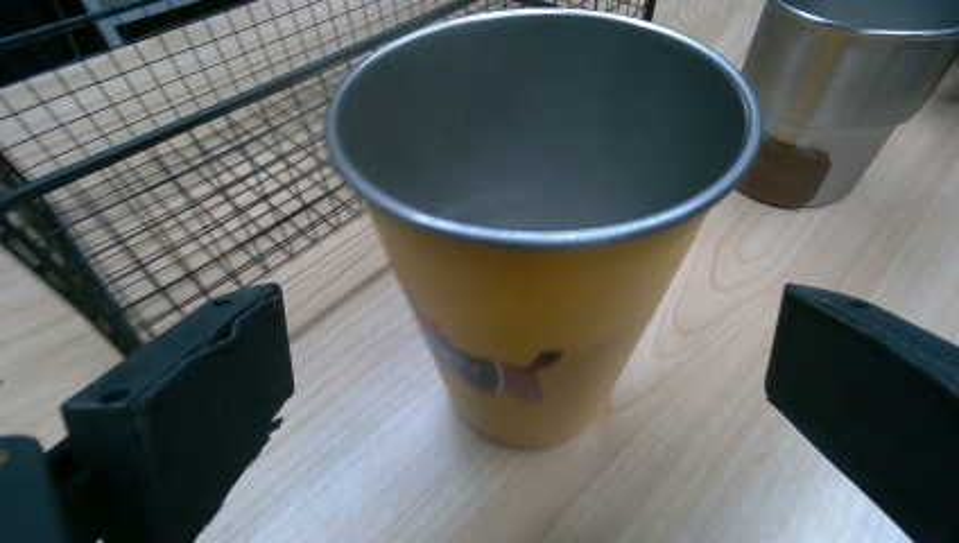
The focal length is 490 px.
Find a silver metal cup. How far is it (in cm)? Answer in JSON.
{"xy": [851, 57], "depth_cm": 18.4}
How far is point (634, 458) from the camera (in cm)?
16.3
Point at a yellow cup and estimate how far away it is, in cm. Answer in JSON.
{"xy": [543, 130], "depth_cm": 14.7}
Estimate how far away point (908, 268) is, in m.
0.21
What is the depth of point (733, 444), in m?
0.16
